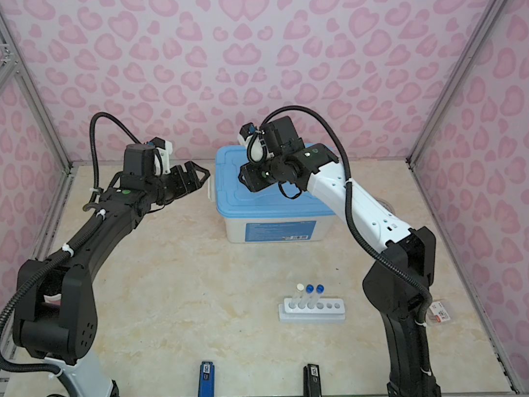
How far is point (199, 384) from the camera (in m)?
0.775
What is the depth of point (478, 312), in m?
0.942
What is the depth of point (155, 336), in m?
0.869
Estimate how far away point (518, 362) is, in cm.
84.8
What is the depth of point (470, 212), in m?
1.012
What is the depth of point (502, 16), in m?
0.863
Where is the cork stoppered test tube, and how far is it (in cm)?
(300, 287), 76.9 cm
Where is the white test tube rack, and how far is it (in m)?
(327, 310), 0.858 m
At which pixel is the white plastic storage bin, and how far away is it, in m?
(304, 229), 0.956 m
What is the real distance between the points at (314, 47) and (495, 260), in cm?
71.6
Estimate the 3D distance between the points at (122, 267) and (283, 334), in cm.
45.4
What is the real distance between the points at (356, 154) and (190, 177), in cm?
70.6
